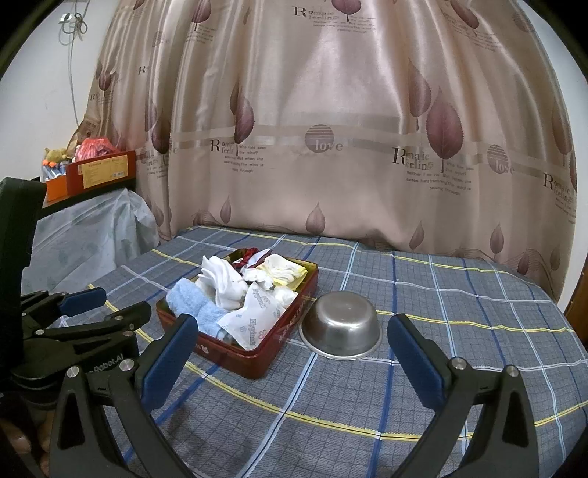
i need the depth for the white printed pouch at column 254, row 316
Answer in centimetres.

around 27.6 cm

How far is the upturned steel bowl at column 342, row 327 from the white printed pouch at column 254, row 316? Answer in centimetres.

around 11.4 cm

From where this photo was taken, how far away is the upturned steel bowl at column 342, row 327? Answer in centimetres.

around 27.6 cm

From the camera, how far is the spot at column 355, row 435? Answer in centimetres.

around 16.2 cm

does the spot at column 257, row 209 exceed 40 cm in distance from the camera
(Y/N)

Y

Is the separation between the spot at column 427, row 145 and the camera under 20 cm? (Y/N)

N

